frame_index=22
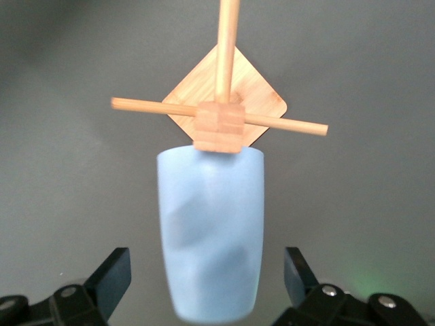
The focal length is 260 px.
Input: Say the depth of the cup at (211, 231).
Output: ~15.0 centimeters
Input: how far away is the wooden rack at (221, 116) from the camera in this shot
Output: ~14.5 centimeters
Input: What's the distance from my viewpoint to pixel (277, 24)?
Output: ~42.7 centimeters
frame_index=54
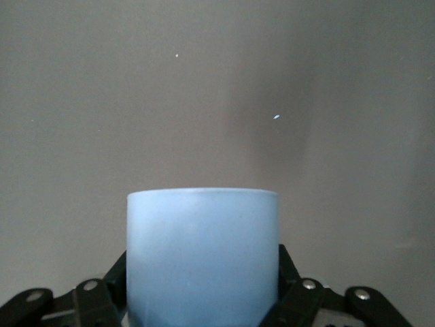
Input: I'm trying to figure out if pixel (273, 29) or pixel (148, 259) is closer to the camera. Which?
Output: pixel (148, 259)
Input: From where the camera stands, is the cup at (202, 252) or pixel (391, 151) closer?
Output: the cup at (202, 252)
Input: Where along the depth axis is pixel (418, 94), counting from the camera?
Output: ~35.9 centimeters
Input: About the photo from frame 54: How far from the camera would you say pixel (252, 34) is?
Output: ~34.2 centimeters
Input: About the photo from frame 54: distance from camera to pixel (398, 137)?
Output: ~36.4 centimeters
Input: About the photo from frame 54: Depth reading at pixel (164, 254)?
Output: ~10.8 centimeters
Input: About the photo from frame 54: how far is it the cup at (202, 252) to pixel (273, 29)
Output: ~32.7 centimeters
